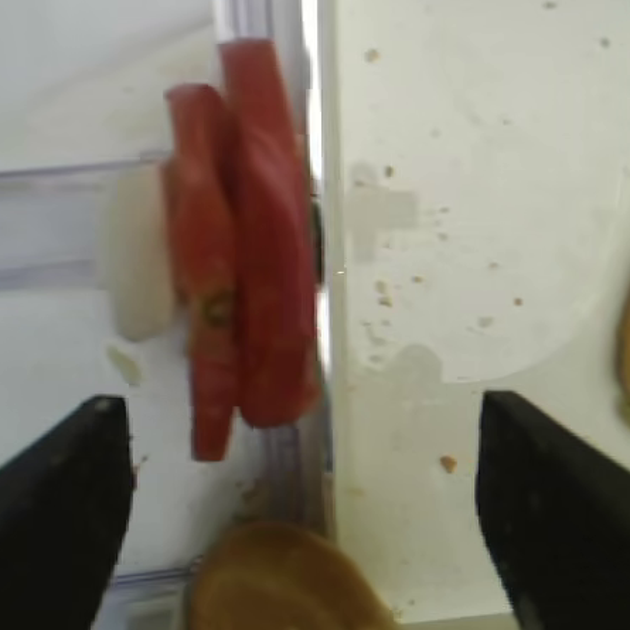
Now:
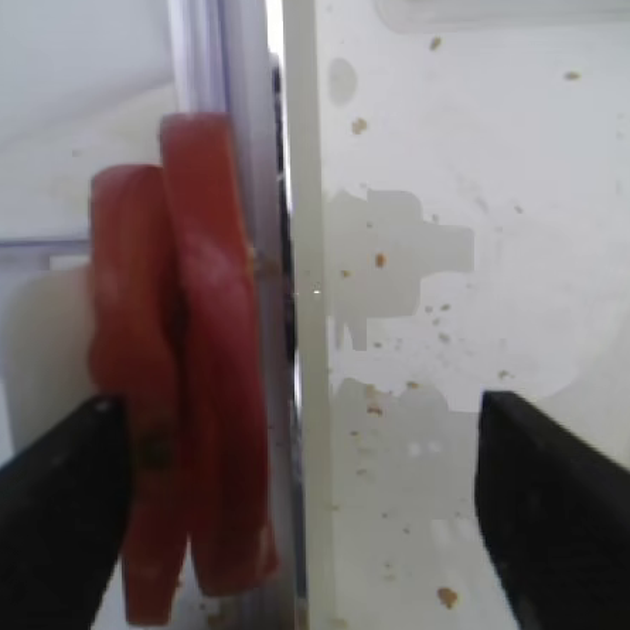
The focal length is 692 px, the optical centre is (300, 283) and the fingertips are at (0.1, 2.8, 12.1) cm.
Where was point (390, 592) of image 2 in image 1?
[399, 463]
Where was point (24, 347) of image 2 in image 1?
[120, 223]
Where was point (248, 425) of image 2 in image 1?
[297, 277]
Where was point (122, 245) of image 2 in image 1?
[197, 137]
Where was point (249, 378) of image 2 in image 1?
[298, 236]
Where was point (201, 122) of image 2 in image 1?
[254, 43]
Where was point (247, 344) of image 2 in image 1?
[294, 210]
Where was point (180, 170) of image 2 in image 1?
[240, 80]
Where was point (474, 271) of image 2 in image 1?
[470, 177]
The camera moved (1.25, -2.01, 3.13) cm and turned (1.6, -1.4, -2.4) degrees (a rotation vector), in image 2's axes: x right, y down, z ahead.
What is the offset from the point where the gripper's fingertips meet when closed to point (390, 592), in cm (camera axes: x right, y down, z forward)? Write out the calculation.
Match in image 1: (399, 463)
Lens distortion: small
With the camera's turn undone = (399, 463) rotated by (-1.6, 1.4, 2.4) degrees = (409, 489)
Parallax in y = 489 - 592 = -103 px
Pixels from centre = 489 - 283 = 206 px
Depth = (focal length * move down - pixels from centre * move ahead) / parallax = (692 * (-2.01) - 206 * 3.13) / (-103) = (-1390.92 - 644.78) / (-103) = -2035.7 / (-103) = 19.8 cm
Right of the camera = (x - centre x) * depth / focal length = (390 - 300) * 19.8 / 692 = 2.6 cm
Down from the camera = (y - centre y) * depth / focal length = (592 - 283) * 19.8 / 692 = 8.8 cm
From the fingertips = (right, down, depth) - fingertips = (2.6, 8.8, 19.8) - (0.1, 2.8, 12.1) = (2.5, 6.0, 7.7) cm
Would closing now pinch that exact spot? no
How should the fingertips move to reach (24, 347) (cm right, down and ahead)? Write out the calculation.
Match in image 1: (120, 223)
Lens distortion: small
With the camera's turn undone = (120, 223) rotated by (-1.6, 1.4, 2.4) degrees = (141, 236)
Parallax in x = 141 - 24 = 117 px
Pixels from centre = 141 - 300 = -159 px
Depth = (focal length * move right - pixels from centre * move ahead) / parallax = (692 * 1.25 - (-159) * 3.13) / 117 = (865 - (-497.67)) / 117 = 1362.67 / 117 = 11.6 cm
Right of the camera = (x - centre x) * depth / focal length = (24 - 300) * 11.6 / 692 = -4.6 cm
Down from the camera = (y - centre y) * depth / focal length = (347 - 283) * 11.6 / 692 = 1.1 cm
From the fingertips = (right, down, depth) - fingertips = (-4.6, 1.1, 11.6) - (0.1, 2.8, 12.1) = (-4.7, -1.7, -0.5) cm
Would closing now pinch that exact spot? no
